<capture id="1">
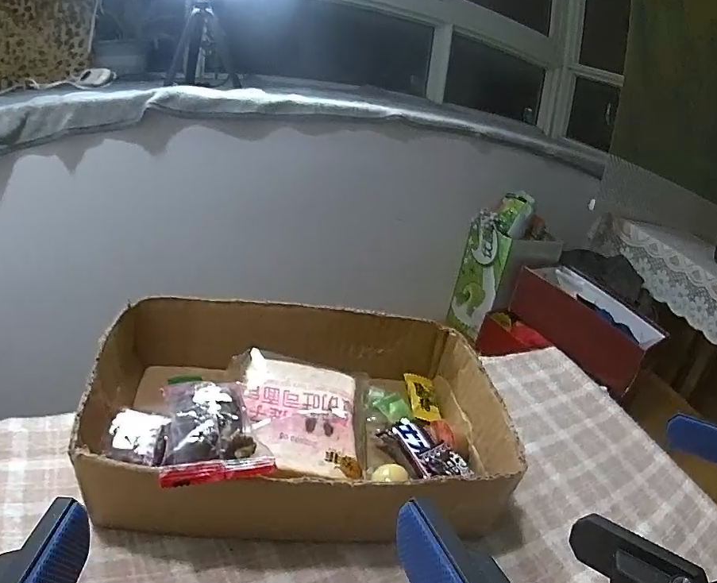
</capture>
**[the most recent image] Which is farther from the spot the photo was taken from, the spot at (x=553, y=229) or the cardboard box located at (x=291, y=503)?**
The spot at (x=553, y=229).

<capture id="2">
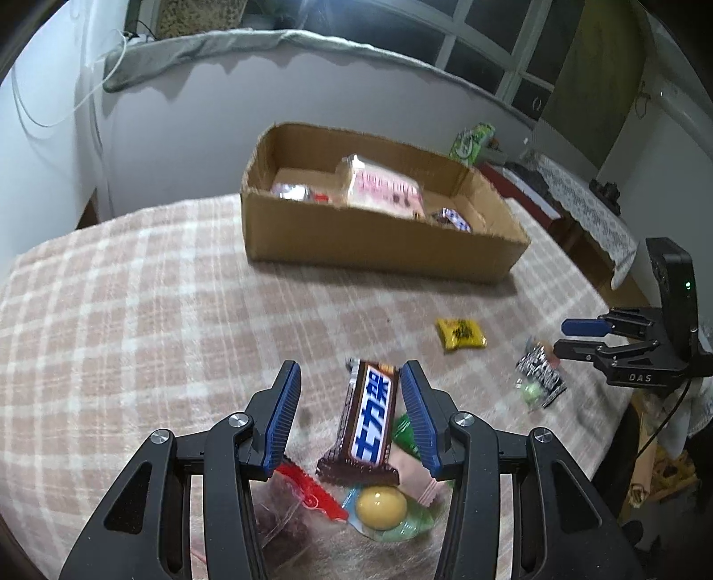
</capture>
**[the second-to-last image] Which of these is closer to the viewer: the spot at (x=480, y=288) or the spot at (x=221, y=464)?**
The spot at (x=221, y=464).

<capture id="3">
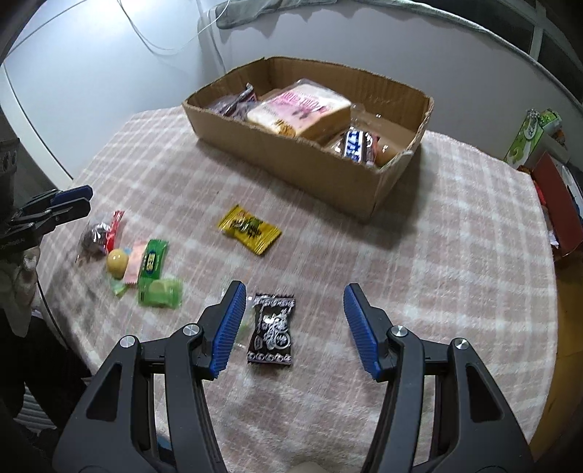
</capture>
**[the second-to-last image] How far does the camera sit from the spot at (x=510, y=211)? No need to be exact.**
0.25 meters.

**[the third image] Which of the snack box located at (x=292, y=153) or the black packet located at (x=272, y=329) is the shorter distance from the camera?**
The black packet.

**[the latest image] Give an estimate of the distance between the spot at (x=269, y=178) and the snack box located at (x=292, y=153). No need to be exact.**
0.06 meters.

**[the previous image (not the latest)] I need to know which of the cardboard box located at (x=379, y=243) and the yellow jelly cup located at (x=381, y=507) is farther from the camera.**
The cardboard box.

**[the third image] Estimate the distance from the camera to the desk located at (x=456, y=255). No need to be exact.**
0.16 meters.

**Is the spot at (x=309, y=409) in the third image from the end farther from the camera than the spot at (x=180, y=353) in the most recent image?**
Yes.

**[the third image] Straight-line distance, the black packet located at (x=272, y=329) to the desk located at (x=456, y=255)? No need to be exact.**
0.16 meters.

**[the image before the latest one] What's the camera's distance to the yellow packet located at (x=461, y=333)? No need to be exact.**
0.20 meters.

